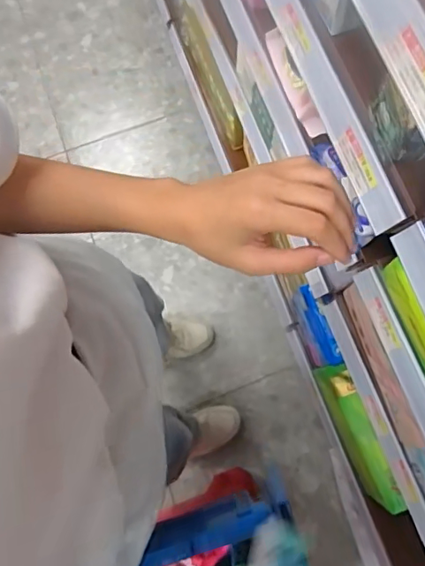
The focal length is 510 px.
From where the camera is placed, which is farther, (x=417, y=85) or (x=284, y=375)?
(x=284, y=375)

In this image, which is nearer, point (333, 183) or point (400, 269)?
point (333, 183)

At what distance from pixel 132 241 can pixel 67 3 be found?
94.1 centimetres

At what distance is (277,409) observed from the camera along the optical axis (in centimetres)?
135.5

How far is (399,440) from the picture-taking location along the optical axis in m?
0.853

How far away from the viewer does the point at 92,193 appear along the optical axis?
0.380 m

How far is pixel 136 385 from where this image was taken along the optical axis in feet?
1.502

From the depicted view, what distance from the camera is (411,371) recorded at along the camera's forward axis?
0.582m

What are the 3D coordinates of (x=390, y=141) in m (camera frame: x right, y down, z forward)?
(0.159, -0.126, 0.422)

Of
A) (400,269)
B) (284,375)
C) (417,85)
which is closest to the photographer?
(417,85)

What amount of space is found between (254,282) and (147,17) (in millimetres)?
1007

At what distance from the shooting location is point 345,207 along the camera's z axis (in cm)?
33.9

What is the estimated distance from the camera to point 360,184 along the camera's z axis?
474mm

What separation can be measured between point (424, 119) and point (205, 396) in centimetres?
117.5

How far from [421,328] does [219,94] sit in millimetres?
904

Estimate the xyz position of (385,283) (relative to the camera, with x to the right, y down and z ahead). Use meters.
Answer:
(0.193, -0.003, 0.549)

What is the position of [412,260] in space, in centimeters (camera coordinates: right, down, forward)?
(18.6, -2.4, 45.5)

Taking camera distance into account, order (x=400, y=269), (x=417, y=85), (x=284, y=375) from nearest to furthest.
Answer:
(x=417, y=85) < (x=400, y=269) < (x=284, y=375)

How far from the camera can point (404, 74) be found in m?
0.310

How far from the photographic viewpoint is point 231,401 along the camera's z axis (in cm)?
139.0

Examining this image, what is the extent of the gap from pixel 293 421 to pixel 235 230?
108.2cm

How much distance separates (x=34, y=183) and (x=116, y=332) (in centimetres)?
14.9
